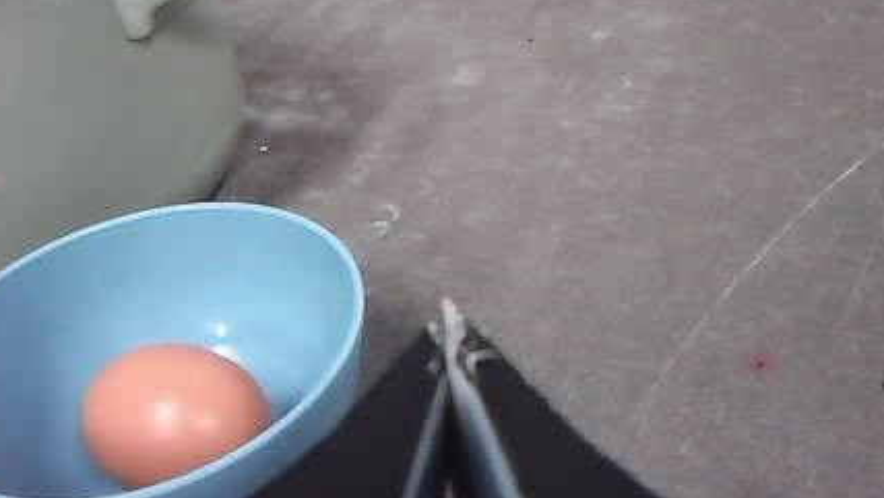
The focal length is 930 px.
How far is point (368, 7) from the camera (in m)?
0.59
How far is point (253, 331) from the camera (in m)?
0.30
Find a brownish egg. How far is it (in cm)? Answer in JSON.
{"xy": [176, 412], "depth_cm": 25.6}
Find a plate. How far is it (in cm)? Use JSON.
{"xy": [271, 273], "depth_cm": 30.1}
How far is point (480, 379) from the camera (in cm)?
11.0
